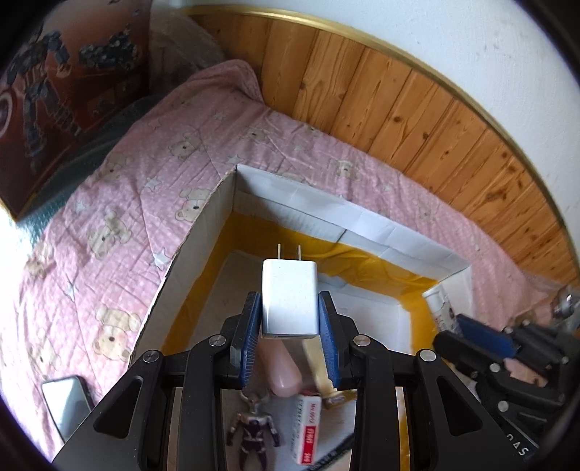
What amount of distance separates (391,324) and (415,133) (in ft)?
1.149

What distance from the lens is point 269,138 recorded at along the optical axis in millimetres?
367

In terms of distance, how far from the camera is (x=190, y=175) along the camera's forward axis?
0.283 meters

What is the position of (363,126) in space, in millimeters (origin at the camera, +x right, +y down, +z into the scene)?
(153, -226, 386)

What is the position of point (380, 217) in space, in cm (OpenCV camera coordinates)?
(6.5, -1.6, 14.6)

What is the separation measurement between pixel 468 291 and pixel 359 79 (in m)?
0.380

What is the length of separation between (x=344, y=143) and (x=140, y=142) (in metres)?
0.381

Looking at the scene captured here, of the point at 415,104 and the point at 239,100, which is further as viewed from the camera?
the point at 239,100

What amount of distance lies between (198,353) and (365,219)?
0.429 feet

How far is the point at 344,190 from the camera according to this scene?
13.01 inches

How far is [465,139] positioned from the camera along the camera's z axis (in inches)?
11.70

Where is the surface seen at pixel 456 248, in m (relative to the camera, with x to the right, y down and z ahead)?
(0.329, 0.016, 0.343)

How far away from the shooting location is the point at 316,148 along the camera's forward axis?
384 millimetres

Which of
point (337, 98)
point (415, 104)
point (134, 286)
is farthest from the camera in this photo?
point (337, 98)

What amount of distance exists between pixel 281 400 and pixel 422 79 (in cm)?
50.1

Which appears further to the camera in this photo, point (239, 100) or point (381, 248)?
point (239, 100)

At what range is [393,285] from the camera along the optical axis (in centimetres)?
20.9

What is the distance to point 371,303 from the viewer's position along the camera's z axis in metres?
0.243

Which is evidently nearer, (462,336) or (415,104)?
(462,336)

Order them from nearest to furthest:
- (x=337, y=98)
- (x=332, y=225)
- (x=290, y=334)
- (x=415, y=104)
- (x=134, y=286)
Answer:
1. (x=290, y=334)
2. (x=332, y=225)
3. (x=134, y=286)
4. (x=415, y=104)
5. (x=337, y=98)

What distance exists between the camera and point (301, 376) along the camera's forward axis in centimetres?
15.3

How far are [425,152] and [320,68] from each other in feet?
0.864

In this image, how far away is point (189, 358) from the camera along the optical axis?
0.066 m
